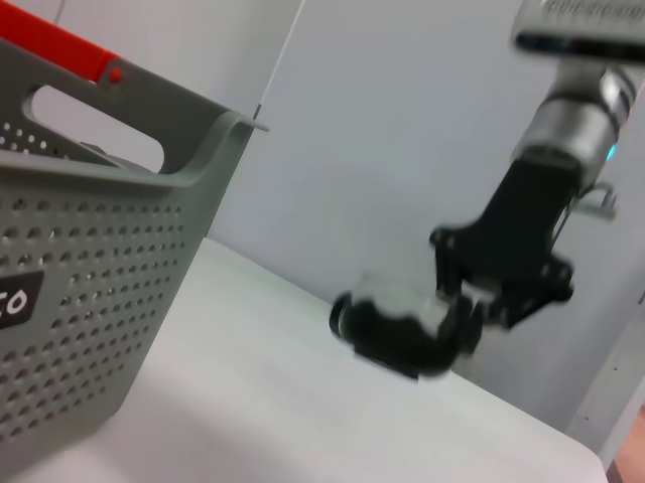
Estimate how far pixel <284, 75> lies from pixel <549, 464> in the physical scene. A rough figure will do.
Around 0.58 metres.

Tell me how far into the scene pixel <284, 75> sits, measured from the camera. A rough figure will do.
Around 0.85 metres.

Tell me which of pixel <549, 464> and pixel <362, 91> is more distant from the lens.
Pixel <362, 91>.

